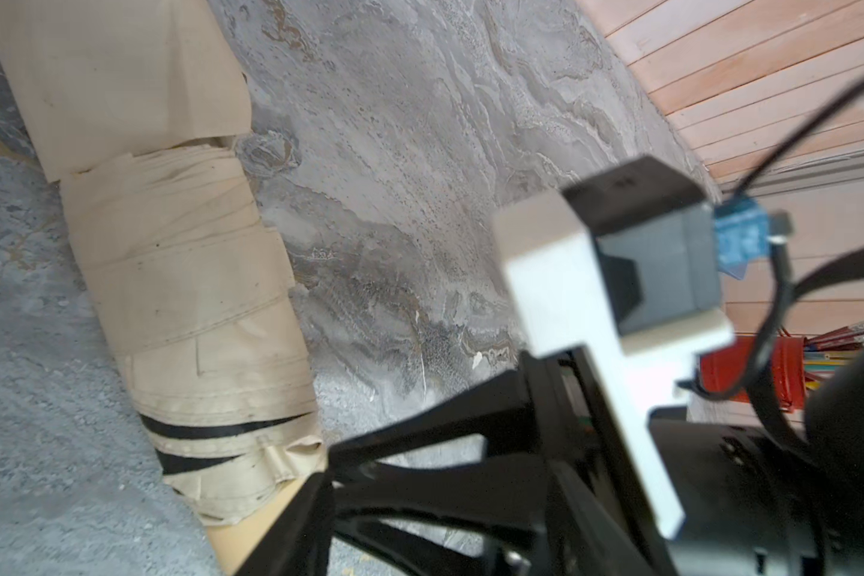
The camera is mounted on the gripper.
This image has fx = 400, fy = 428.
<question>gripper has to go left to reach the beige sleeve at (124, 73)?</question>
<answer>yes</answer>
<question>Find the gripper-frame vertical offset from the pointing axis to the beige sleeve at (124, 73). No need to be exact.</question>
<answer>About 8 cm up.</answer>
